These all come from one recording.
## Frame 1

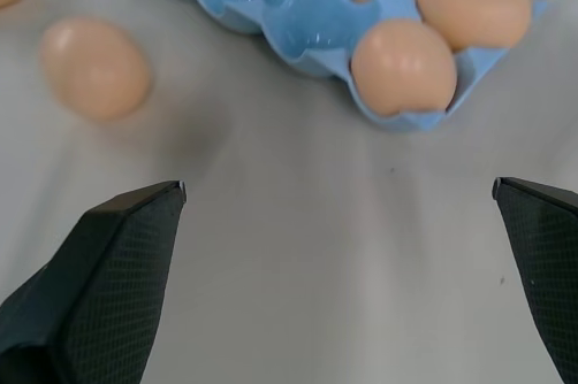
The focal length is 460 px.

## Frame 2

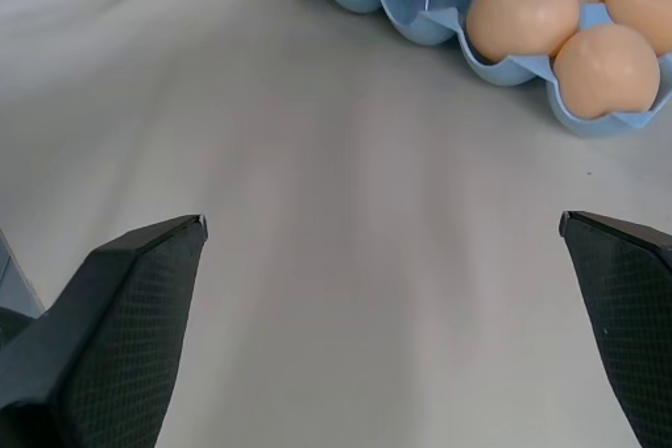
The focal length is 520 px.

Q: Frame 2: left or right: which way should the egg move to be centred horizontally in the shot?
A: left
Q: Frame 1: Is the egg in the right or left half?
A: left
